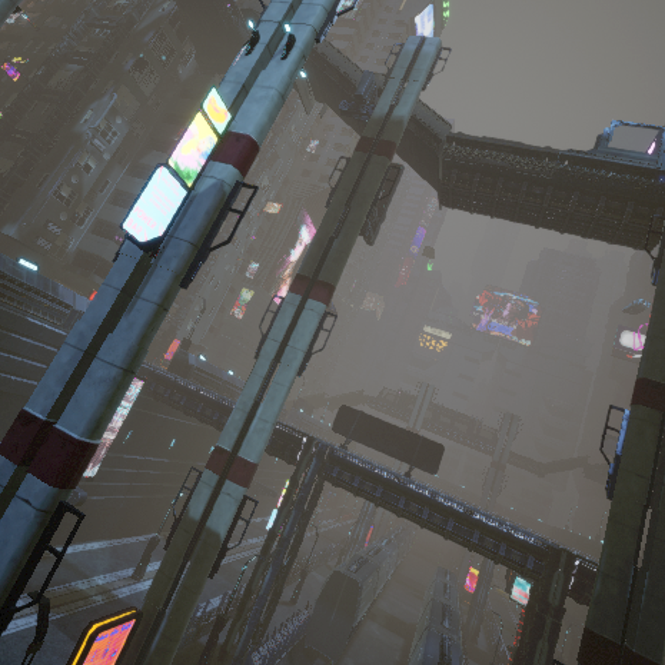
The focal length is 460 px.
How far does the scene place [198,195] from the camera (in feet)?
40.6

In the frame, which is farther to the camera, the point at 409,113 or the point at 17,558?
the point at 409,113

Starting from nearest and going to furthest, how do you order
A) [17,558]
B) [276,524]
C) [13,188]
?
[17,558], [276,524], [13,188]

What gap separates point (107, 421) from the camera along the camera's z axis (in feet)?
37.4

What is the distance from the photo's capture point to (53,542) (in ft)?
97.2

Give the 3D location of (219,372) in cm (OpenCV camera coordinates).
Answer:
(-1021, 338, 4176)

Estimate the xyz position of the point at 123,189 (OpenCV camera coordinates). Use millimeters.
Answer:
(-17960, -12407, 38218)

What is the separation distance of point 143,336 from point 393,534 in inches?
2101

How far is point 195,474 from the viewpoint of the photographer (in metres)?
42.4

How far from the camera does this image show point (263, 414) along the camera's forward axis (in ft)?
70.3

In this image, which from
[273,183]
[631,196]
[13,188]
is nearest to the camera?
[631,196]

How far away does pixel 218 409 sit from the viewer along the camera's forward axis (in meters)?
30.4

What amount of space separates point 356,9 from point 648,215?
227 feet

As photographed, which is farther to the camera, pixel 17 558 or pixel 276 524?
pixel 276 524

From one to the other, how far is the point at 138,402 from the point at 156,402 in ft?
6.36

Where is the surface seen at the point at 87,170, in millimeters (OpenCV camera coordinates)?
(-18988, -12636, 34362)

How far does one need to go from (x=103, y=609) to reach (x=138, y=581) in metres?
4.78

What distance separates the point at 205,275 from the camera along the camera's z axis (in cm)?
5122

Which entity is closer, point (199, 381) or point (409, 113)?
point (409, 113)

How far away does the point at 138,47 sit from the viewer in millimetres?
34585

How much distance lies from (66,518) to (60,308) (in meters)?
14.1

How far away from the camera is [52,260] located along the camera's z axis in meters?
35.9

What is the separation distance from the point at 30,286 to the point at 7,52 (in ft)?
103
